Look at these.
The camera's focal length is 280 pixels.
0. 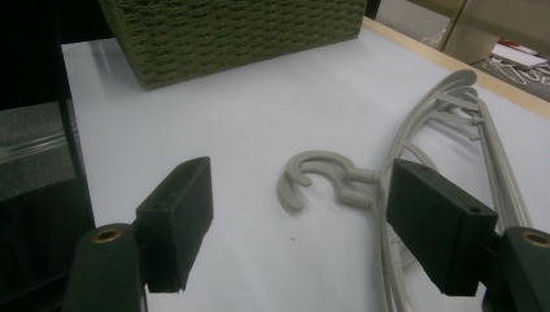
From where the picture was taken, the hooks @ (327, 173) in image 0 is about 0.27 metres away.
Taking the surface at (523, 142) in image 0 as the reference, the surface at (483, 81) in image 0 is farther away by 0.12 metres.
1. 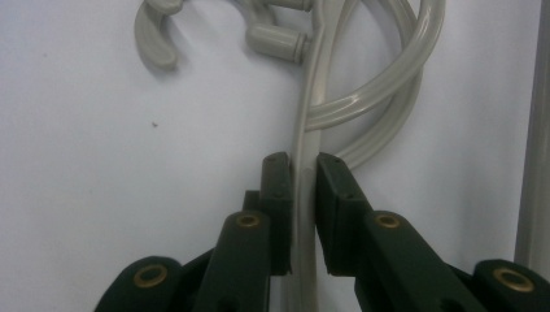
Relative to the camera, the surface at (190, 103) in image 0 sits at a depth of 0.35 metres.
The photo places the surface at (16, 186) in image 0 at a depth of 1.01 metres.
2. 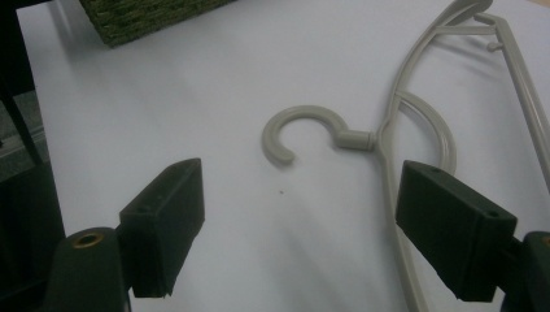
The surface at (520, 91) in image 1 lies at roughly 0.14 metres from the camera.
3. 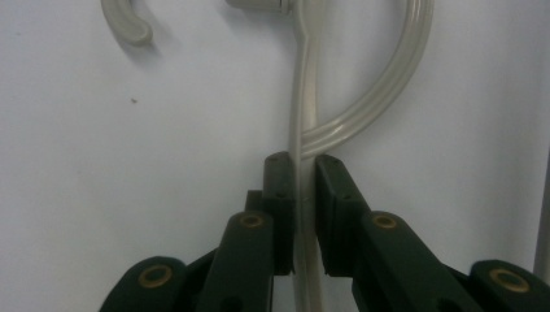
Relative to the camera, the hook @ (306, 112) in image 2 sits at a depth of 0.23 metres.
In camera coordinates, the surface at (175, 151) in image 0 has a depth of 0.29 metres.
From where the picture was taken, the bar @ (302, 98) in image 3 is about 0.10 metres away.
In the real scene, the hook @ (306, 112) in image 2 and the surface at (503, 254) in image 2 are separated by 0.18 metres, point to point.
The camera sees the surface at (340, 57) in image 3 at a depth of 0.12 metres.
